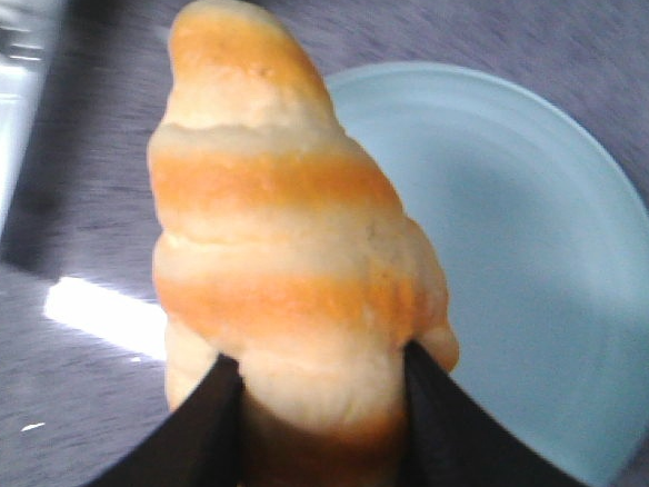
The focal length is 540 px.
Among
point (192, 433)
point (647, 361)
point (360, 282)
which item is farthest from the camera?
point (647, 361)

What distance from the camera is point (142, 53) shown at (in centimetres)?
27.2

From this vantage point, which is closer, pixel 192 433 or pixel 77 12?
pixel 192 433

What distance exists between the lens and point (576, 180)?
23.4cm

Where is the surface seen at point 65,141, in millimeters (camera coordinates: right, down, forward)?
(-129, -50, 272)

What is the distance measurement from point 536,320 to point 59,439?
0.23m

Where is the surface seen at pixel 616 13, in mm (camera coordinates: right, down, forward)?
(136, -107, 254)

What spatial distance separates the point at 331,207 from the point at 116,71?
20.9cm

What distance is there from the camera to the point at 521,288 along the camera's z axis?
244 mm

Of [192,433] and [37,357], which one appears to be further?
[37,357]

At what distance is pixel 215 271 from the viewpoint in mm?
104

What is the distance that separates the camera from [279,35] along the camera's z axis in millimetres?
121

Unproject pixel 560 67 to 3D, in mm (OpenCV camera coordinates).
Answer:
(110, -82, 255)

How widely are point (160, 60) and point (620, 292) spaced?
0.24m

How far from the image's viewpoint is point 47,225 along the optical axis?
0.889 ft

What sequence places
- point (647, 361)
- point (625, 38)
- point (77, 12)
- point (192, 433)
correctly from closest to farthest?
point (192, 433)
point (647, 361)
point (625, 38)
point (77, 12)

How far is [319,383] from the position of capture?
3.89 inches

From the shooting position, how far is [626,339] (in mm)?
231

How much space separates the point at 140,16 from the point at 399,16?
0.420 ft

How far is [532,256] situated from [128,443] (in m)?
0.21

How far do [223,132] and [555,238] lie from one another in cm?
18.1

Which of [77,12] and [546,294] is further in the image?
[77,12]

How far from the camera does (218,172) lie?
0.348ft
